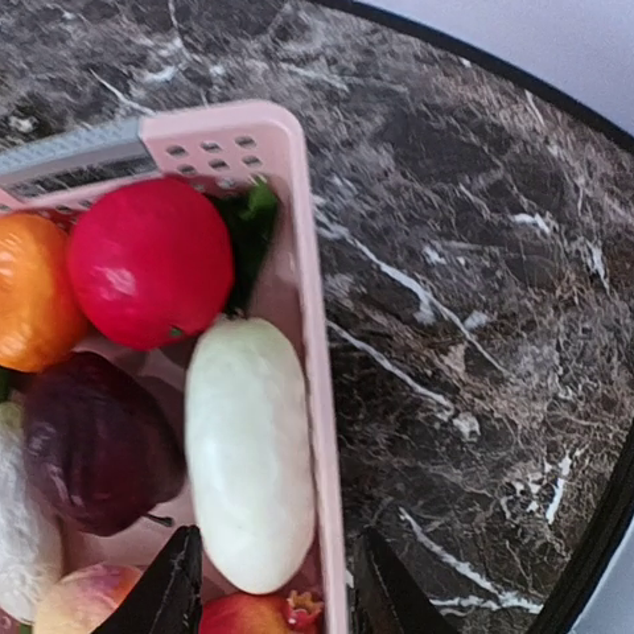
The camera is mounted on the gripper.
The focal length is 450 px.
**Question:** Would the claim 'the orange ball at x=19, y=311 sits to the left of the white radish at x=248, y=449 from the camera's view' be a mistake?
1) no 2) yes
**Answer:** 1)

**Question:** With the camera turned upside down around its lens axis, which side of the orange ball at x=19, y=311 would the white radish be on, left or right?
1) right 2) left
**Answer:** 2)

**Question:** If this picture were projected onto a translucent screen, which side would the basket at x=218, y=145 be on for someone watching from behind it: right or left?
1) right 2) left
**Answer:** 1)

